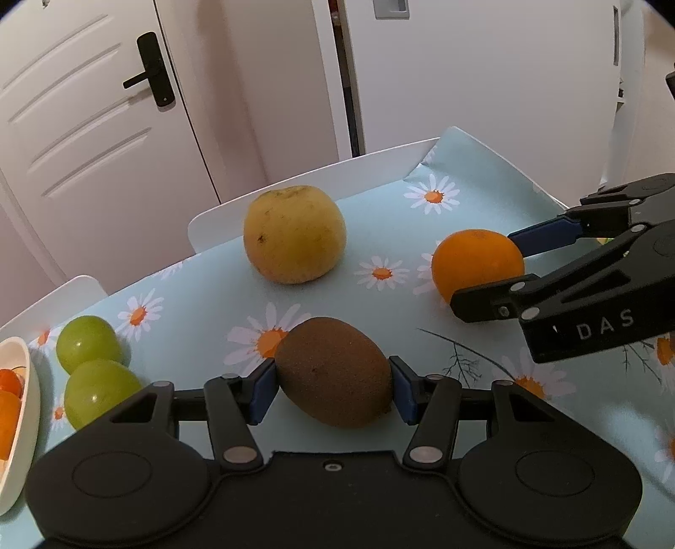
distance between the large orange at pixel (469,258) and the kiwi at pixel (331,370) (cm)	9.9
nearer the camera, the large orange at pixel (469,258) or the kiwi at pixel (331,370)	kiwi
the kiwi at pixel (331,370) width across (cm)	5.5
